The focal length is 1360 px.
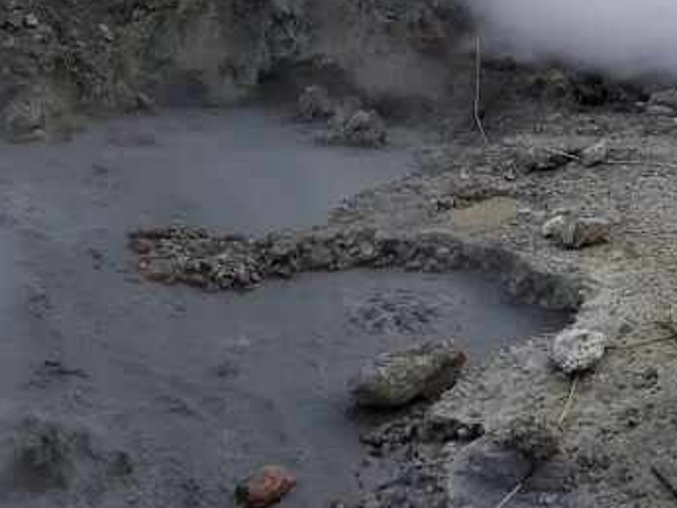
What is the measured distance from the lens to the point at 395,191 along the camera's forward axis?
1066 cm

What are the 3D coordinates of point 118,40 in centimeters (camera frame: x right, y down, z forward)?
(-217, -212, 1328)

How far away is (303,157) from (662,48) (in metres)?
3.49

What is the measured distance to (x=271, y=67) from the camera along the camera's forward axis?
13.6 meters

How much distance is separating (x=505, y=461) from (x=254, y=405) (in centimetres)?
150

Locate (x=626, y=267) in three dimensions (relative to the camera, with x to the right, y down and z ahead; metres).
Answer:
(1.62, 0.08, 8.48)

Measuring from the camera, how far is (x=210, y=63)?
1351 cm

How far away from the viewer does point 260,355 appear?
7.96 m

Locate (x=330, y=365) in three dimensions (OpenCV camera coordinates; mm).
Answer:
(-72, 636, 7909)

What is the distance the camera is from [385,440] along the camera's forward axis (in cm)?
721

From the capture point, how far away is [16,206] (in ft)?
32.6

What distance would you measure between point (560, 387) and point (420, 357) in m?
0.75

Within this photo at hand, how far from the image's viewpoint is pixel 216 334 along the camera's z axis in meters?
8.18

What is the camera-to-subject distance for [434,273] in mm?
9151

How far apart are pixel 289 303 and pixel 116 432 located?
2.05 m

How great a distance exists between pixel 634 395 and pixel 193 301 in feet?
9.43

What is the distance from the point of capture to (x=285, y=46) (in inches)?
531
